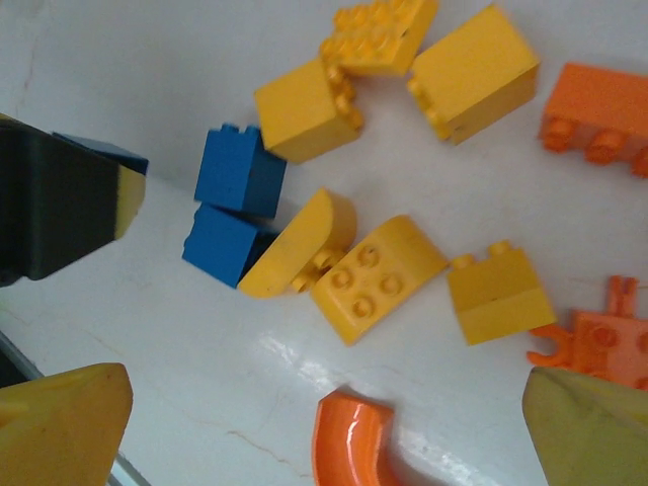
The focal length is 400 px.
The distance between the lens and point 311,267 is 18.1 cm.
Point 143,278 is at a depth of 26.1 cm.
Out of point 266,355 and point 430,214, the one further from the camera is point 266,355.
